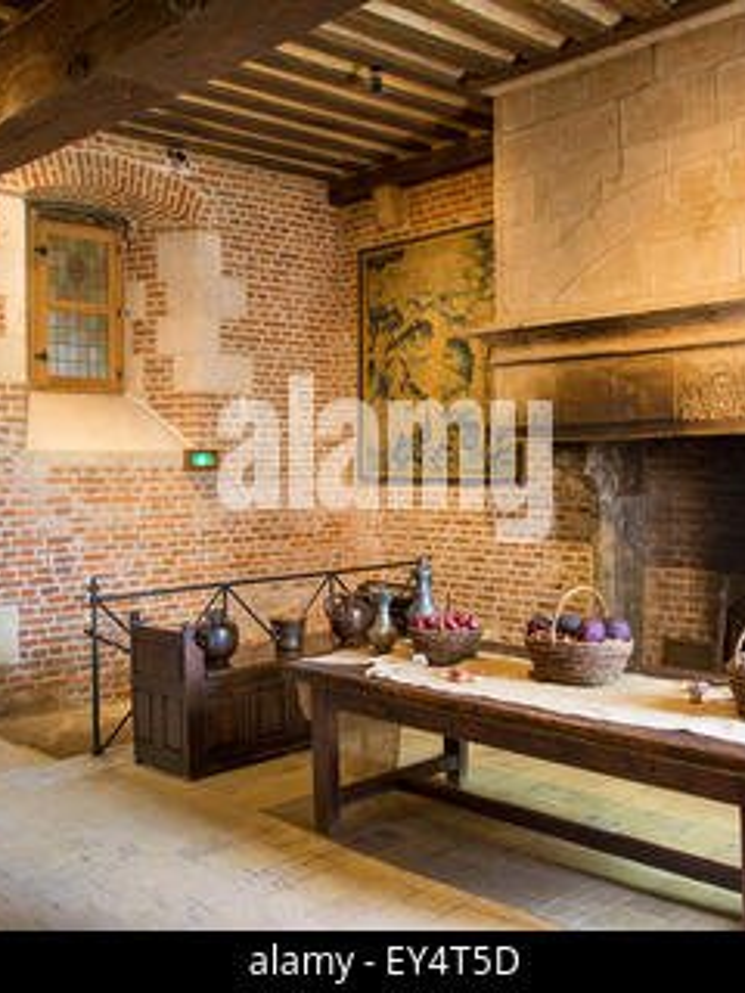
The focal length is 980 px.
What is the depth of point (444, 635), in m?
4.016
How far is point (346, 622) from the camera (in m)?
4.902
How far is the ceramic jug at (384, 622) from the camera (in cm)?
444.9
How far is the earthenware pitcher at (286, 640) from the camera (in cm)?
523.0
